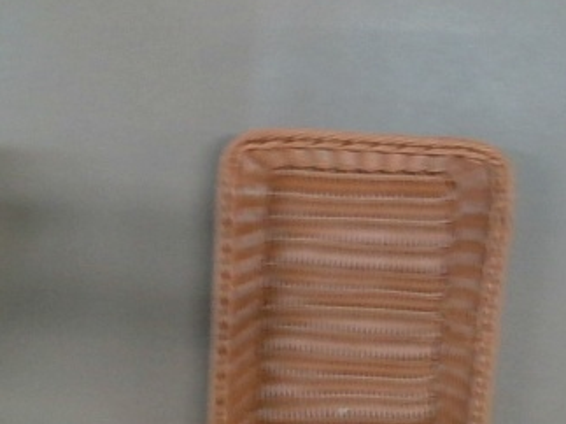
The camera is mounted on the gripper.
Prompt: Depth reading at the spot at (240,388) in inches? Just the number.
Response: 24.6

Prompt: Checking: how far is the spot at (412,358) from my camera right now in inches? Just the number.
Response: 25.1

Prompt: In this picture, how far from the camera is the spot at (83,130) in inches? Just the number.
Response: 25.0

